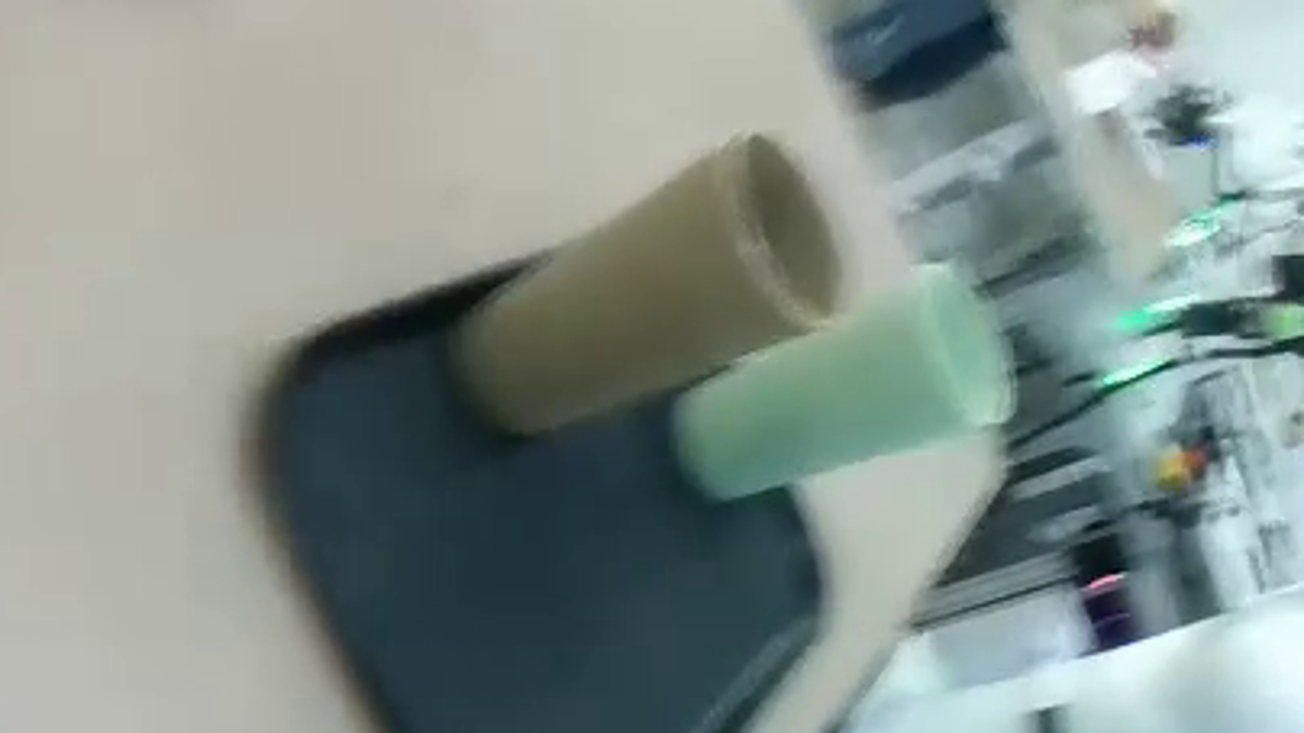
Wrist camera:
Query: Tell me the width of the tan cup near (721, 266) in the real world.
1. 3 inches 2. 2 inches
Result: 1
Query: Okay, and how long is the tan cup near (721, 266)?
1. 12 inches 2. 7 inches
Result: 2
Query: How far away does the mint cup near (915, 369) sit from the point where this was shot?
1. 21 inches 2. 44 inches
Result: 1
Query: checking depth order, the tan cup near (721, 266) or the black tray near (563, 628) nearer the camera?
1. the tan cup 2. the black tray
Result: 1
